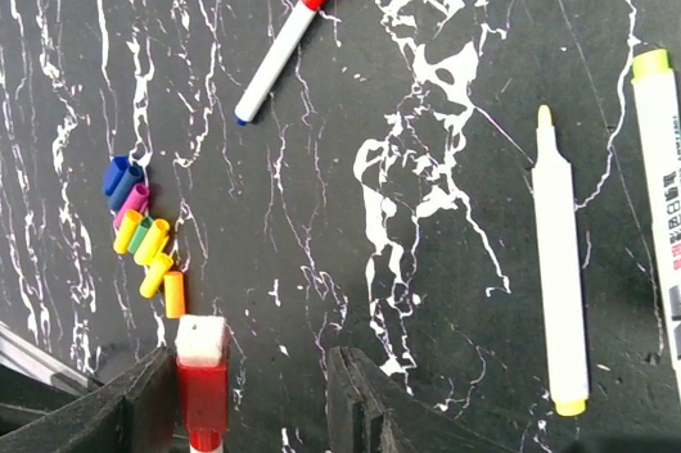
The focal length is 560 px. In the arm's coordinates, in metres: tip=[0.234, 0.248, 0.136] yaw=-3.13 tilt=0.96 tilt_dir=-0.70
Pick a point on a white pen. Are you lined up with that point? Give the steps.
White pen: at (654, 76)
Spot straight below the gripper: (251, 358)
Gap right in the picture ≈ 0.055 m
Gap up in the picture ≈ 0.074 m
Picture right, in the arm's axes = (cos(yaw), sin(yaw)) = (cos(-3.13), sin(-3.13)) = (-1.000, -0.012)
Picture up, in the arm's axes = (-sin(yaw), cos(yaw)) = (0.012, -1.000)
Move = gap right × picture right + gap up × picture up = 0.055 × (-1.000, -0.012) + 0.074 × (0.012, -1.000) = (-0.054, -0.075) m
New position = tip + move = (0.234, 0.248) + (-0.054, -0.075) = (0.180, 0.173) m
Length of the move = √((-0.054)² + (-0.075)²) = 0.092 m
Lined up (within 0.02 m)? 0.092 ≥ 0.02, so no
